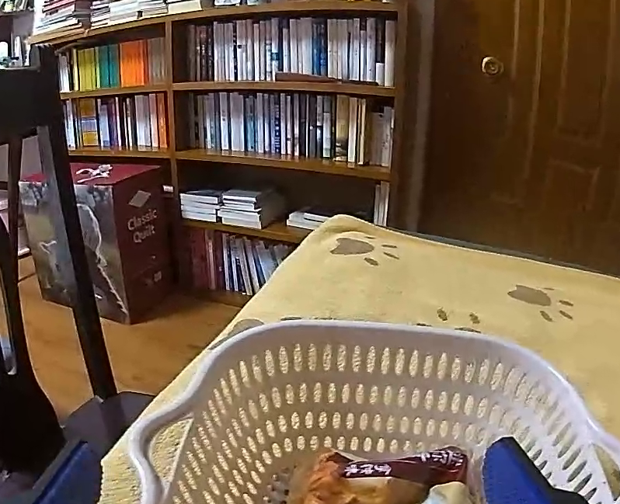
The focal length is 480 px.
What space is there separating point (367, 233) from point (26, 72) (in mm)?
484

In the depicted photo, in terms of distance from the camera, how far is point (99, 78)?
1.81m

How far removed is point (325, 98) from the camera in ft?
4.92

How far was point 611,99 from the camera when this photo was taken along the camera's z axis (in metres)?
1.29

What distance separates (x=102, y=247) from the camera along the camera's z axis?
1587mm

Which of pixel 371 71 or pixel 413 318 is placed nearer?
pixel 413 318

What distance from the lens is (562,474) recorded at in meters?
0.17

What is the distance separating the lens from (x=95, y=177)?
62.71 inches

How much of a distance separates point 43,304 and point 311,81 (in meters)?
1.39

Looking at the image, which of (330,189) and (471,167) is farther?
(330,189)

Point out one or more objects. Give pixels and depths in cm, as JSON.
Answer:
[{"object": "box", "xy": [129, 252], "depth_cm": 162.2}, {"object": "bookshelf", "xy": [278, 112], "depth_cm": 158.1}, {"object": "crumpled snack packet", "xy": [383, 501], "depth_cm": 15.6}]

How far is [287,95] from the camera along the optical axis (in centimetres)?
155.0

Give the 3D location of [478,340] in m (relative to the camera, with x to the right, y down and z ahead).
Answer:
(0.080, 0.040, 0.213)

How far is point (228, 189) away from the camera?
5.926ft

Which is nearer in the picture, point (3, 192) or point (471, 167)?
point (471, 167)

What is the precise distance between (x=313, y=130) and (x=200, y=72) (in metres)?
0.48

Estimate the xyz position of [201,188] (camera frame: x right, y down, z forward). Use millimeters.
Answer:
(-412, -250, 1799)

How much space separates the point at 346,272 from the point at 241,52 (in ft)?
4.50
